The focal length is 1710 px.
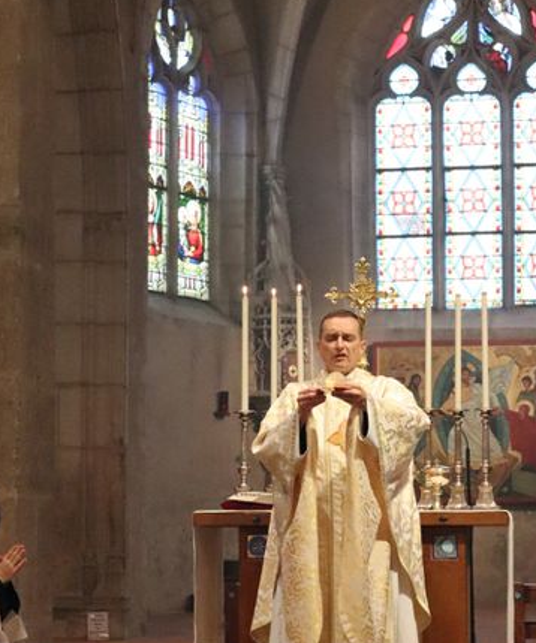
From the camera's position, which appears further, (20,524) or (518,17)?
(518,17)

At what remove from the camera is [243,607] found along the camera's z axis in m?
8.05

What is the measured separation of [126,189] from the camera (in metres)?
14.6

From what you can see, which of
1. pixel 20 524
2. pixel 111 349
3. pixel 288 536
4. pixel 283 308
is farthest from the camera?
pixel 283 308

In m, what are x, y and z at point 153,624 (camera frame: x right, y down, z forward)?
(-1.05, 2.77, 15.52)

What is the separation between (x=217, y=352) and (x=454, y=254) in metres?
3.22

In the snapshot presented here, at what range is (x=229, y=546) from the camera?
18.3 meters

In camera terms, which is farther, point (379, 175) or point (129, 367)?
point (379, 175)

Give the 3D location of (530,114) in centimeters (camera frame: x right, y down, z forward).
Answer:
(303, -239, 1974)

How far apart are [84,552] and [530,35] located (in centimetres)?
881

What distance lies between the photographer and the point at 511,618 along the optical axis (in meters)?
7.94

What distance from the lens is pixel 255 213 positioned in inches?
742

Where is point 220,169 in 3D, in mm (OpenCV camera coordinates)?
(-519, -1673, 18900)

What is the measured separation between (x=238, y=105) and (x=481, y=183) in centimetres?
301

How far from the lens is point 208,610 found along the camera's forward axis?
8506mm

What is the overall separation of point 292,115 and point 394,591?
12622 millimetres

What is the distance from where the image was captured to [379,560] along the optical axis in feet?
25.0

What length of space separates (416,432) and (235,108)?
1148 centimetres

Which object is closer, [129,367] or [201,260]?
[129,367]

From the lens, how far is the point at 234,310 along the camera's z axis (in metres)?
18.5

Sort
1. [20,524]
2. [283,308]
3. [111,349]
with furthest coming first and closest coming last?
[283,308]
[111,349]
[20,524]

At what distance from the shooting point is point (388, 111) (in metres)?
20.0

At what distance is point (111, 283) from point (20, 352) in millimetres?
4989
